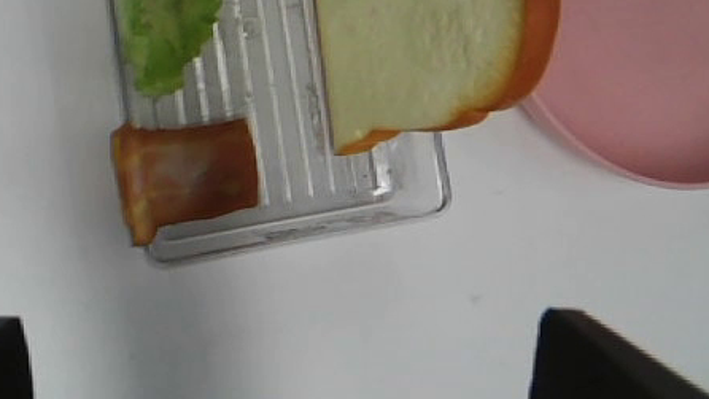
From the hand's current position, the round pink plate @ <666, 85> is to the right.
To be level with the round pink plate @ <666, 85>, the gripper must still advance 12 in.
